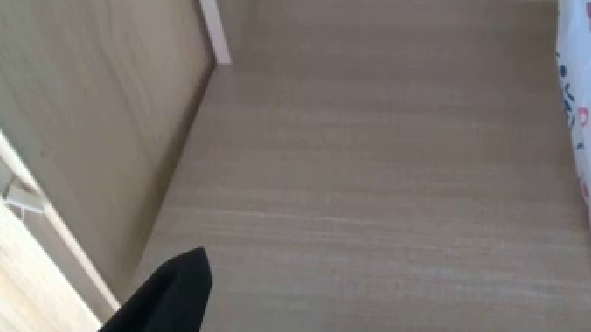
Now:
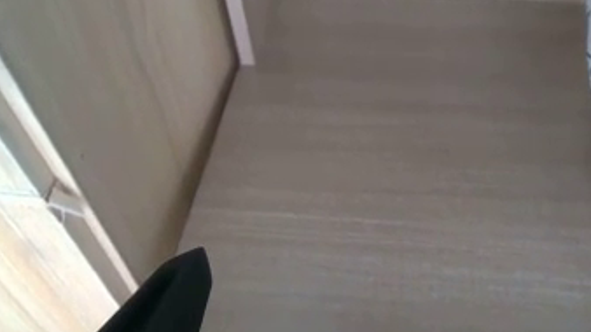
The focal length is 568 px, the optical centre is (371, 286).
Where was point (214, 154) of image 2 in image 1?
[185, 152]
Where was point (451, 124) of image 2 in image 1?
[425, 124]
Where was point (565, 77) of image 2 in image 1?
[541, 77]
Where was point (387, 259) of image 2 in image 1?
[354, 258]
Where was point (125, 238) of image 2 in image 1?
[90, 236]
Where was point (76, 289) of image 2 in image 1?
[42, 286]
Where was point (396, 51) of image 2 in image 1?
[372, 50]
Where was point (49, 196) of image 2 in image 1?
[7, 193]
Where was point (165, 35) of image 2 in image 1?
[133, 33]
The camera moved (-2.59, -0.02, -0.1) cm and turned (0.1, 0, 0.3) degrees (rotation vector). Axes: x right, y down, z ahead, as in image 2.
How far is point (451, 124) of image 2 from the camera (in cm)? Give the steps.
Same point in image 1: (425, 124)
Lens distortion: small
With the camera's turn undone = (425, 124) rotated by (-0.1, 0, -0.3) degrees = (424, 125)
Parallax in x = 424 − 451 = -27 px
Pixels from centre = 424 − 371 = 53 px
Depth = (focal length × move right − pixels from centre × move ahead) / parallax = (568 × (-2.59) − 53 × (-0.1)) / (-27) = (-1471.12 − (-5.3)) / (-27) = -1465.82 / (-27) = 54.3 cm
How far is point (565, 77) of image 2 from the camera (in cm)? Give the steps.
Same point in image 1: (541, 77)
Lens distortion: small
With the camera's turn undone = (541, 77) rotated by (-0.1, 0, -0.3) degrees = (540, 77)
Parallax in x = 540 − 565 = -25 px
Pixels from centre = 540 − 371 = 169 px
Depth = (focal length × move right − pixels from centre × move ahead) / parallax = (568 × (-2.59) − 169 × (-0.1)) / (-25) = (-1471.12 − (-16.9)) / (-25) = -1454.22 / (-25) = 58.2 cm
